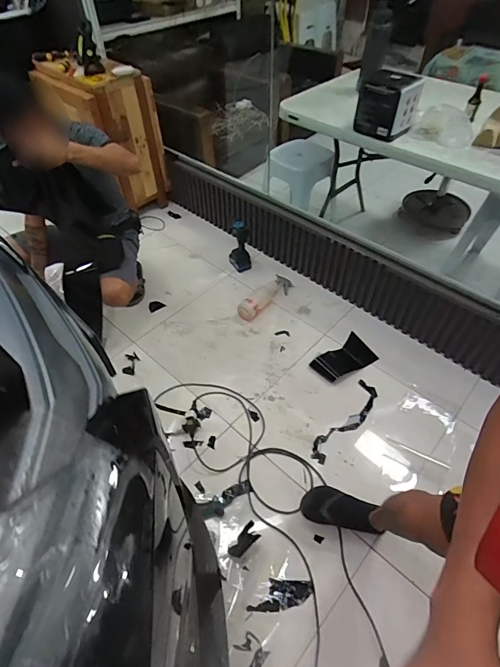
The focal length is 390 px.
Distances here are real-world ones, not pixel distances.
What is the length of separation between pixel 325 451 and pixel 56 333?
105.4 centimetres

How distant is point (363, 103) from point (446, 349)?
3.172ft

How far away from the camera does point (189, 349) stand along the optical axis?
1624 millimetres

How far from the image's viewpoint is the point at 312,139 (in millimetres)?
1959

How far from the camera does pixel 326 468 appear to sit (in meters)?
1.315

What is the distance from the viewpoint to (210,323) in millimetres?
1703

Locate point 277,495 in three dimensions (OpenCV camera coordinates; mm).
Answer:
(89, 530, 1269)

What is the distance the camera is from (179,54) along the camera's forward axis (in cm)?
214.0

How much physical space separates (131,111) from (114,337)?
1.102m

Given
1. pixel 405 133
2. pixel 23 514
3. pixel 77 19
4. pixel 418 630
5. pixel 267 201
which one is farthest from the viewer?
pixel 77 19

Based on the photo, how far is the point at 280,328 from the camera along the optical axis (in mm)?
1715

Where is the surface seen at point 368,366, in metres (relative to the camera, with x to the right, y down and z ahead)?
(0.479, 0.132, 1.573)

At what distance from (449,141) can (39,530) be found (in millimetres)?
1521

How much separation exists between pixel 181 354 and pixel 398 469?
924 mm

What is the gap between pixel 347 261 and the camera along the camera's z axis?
1.703m

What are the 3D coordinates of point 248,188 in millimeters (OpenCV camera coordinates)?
(-6, -675, 1813)

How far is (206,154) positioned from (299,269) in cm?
106.1

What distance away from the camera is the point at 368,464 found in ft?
4.332

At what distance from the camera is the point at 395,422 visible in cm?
142.7

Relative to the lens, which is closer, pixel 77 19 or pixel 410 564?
pixel 410 564

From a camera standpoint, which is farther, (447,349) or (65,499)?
(447,349)

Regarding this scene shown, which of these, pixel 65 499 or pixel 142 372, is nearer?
pixel 65 499

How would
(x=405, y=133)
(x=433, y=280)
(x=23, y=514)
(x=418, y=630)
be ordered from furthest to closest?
(x=433, y=280)
(x=405, y=133)
(x=418, y=630)
(x=23, y=514)
